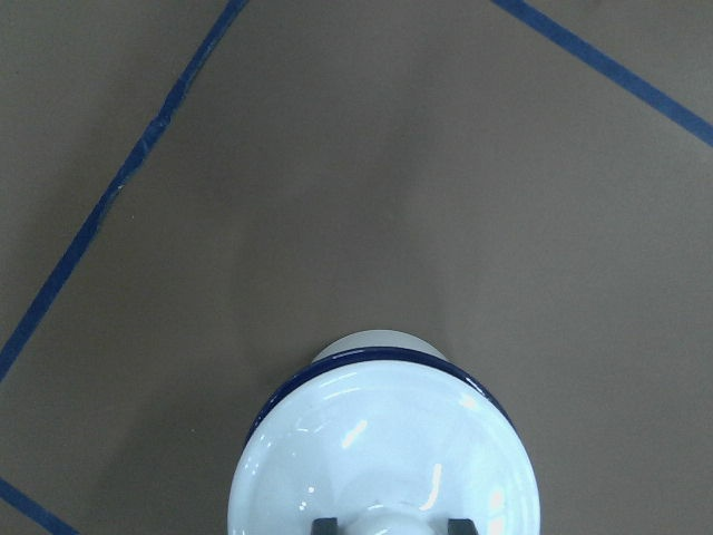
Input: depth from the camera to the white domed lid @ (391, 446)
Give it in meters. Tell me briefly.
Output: Depth: 0.168 meters.
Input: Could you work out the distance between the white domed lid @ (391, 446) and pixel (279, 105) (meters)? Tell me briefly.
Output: Estimated: 0.200 meters.
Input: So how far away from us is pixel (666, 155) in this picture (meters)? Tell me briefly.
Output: 0.283 meters or so.
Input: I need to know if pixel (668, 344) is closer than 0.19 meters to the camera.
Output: No.
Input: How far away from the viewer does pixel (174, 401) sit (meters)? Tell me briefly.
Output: Close to 0.294 meters.
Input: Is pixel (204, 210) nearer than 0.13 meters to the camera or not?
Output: No.
